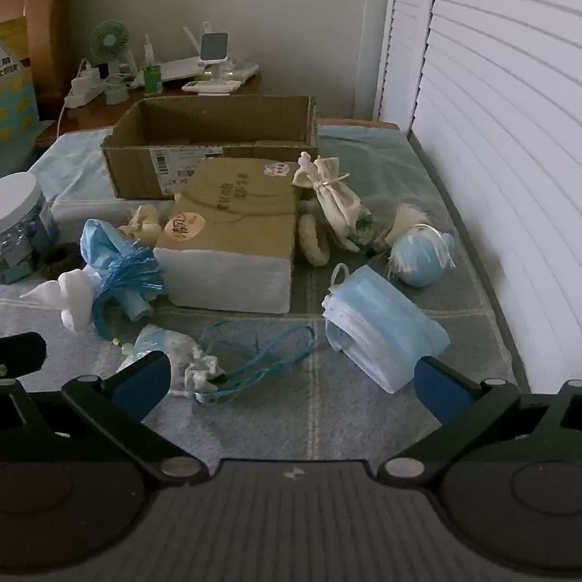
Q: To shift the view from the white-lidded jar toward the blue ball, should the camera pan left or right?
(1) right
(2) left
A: 1
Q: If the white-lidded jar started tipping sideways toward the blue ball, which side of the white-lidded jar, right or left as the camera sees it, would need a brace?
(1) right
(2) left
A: 1
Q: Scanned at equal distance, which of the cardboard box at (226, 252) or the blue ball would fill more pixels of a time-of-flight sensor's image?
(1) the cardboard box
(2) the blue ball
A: 1
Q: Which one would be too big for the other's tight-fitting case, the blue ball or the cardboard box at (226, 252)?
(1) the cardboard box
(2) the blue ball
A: 1
